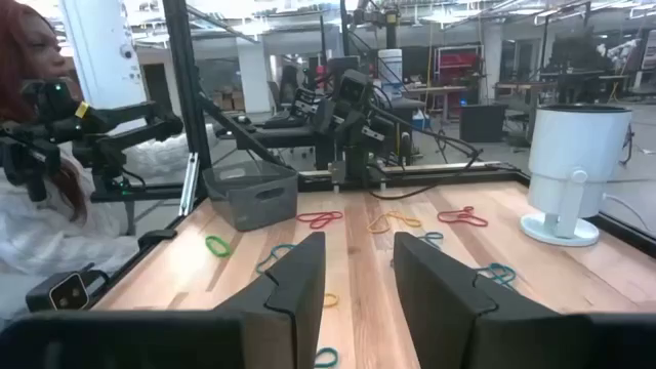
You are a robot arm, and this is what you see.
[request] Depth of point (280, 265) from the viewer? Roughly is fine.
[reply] I'd estimate 0.08 m.
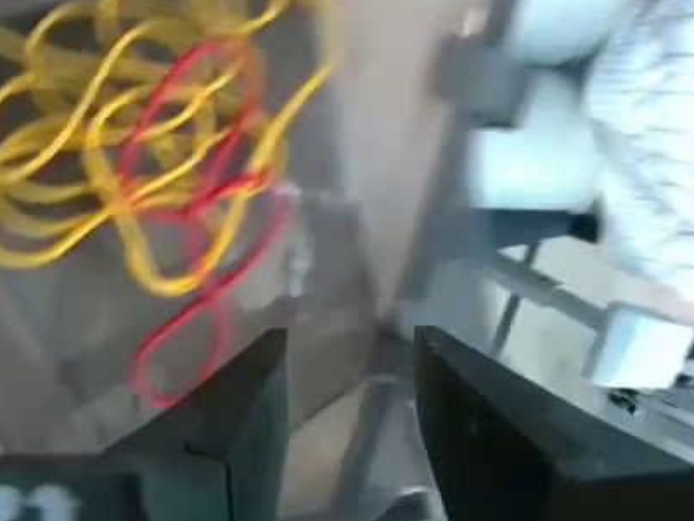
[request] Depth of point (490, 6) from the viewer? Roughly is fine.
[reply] I'd estimate 0.23 m.
